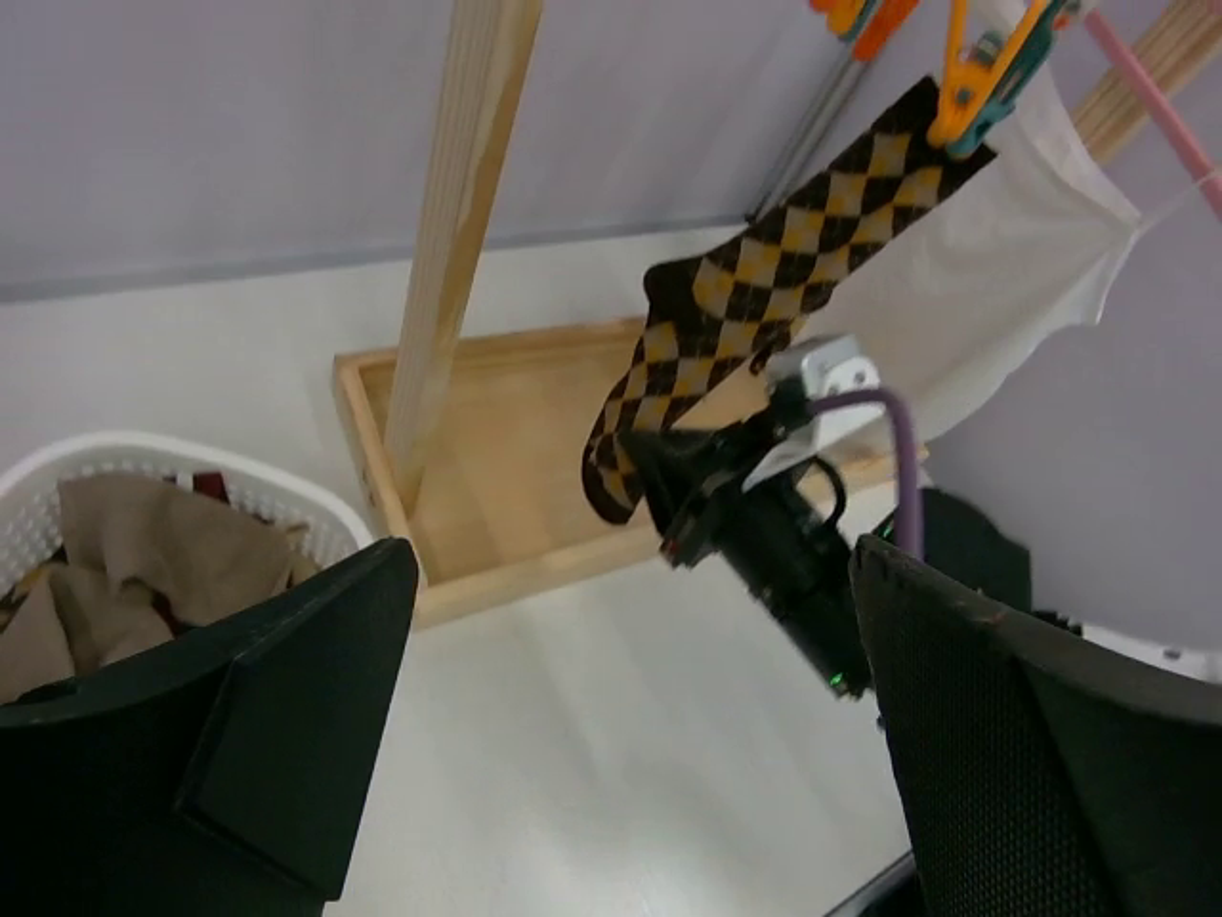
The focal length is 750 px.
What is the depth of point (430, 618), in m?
0.562
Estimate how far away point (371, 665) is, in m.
0.127
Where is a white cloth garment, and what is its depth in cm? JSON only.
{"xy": [1016, 258], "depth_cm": 60.6}
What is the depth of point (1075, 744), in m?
0.073
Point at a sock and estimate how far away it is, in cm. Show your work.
Pixel: (732, 304)
Edges: (585, 448), (936, 100)
Size in the image = √((936 − 585)² + (448 − 100)²) = 494 px
Real size ≈ 28.7 cm
Depth = focal length × real size / size in the image = 750 × 28.7 / 494 = 43.6 cm
